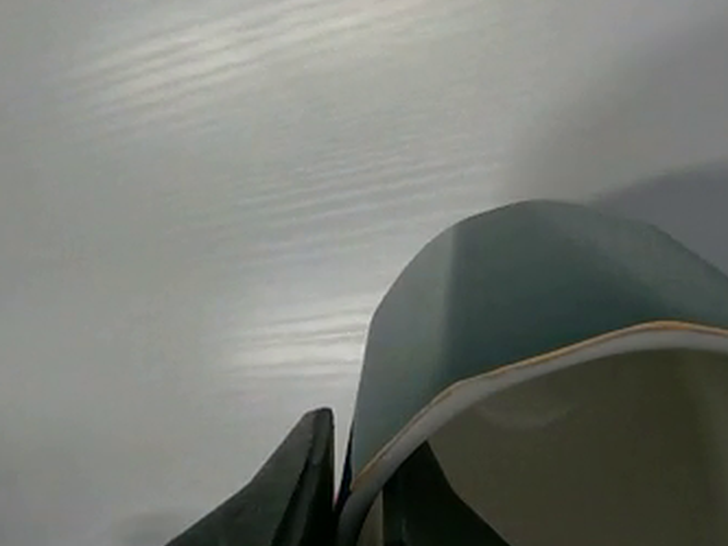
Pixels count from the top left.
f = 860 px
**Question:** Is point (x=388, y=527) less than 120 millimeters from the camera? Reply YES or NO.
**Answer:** YES.

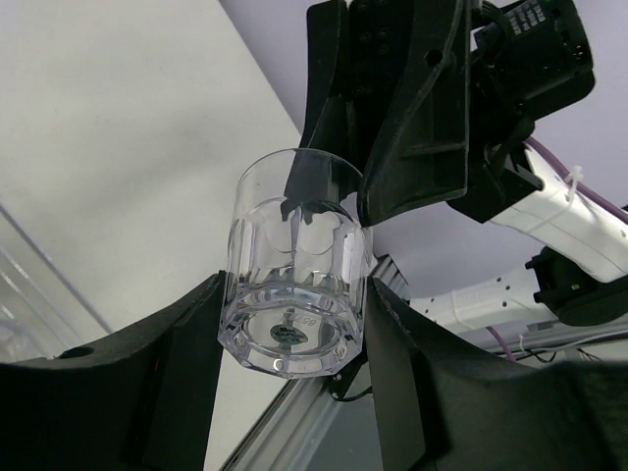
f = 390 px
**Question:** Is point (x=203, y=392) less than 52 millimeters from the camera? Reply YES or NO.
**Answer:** NO.

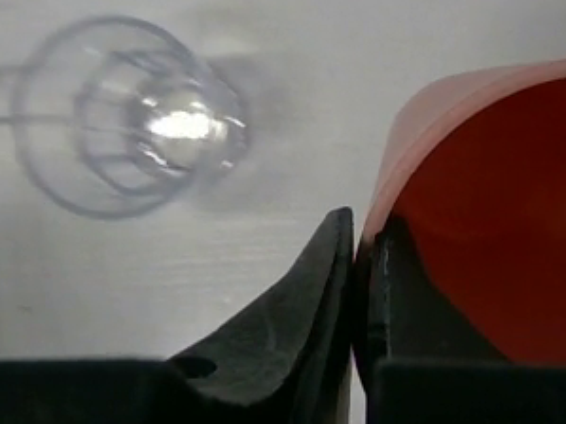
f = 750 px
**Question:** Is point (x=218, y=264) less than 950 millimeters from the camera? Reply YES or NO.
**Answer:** YES.

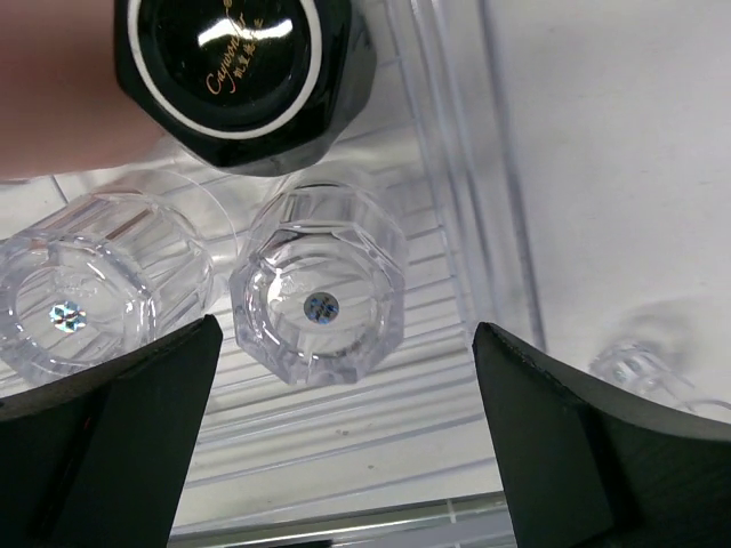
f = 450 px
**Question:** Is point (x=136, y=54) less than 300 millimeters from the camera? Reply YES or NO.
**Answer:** YES.

